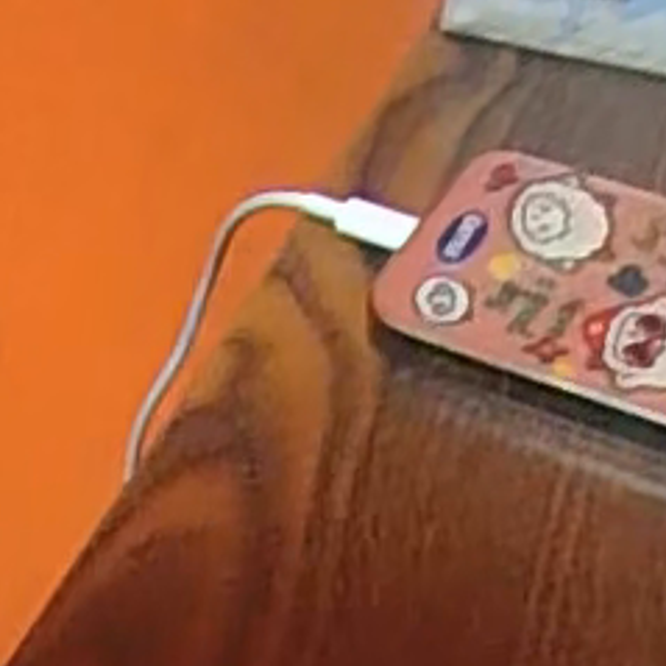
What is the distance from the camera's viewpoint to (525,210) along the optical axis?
0.35 meters

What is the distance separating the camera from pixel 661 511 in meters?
0.31

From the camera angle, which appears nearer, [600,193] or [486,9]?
[600,193]

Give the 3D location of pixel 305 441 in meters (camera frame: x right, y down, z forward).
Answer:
(-0.005, 0.020, 0.312)

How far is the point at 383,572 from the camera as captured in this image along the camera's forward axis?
293 millimetres

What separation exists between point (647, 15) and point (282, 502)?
0.552ft

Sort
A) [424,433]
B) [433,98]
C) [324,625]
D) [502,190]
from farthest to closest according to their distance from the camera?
[433,98] > [502,190] > [424,433] > [324,625]

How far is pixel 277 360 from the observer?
327 mm

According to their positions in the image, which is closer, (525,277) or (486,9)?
(525,277)

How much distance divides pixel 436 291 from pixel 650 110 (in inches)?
4.16

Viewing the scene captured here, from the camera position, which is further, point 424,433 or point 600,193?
point 600,193

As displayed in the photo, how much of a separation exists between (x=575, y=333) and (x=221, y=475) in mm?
75

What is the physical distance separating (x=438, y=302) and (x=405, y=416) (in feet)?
0.09

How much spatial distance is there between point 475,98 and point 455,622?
15.4cm

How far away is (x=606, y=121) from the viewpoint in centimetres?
39.9

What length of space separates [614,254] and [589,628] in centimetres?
8.9

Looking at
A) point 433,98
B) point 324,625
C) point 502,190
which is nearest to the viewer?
point 324,625

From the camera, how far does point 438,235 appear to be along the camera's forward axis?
34.3 cm

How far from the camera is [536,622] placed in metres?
0.28

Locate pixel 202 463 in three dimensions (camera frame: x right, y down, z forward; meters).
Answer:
(-0.024, 0.024, 0.307)

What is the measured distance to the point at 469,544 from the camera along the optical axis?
0.30 metres

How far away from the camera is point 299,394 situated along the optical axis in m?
0.32

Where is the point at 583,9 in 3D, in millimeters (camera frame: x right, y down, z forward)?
(61, -78, 398)
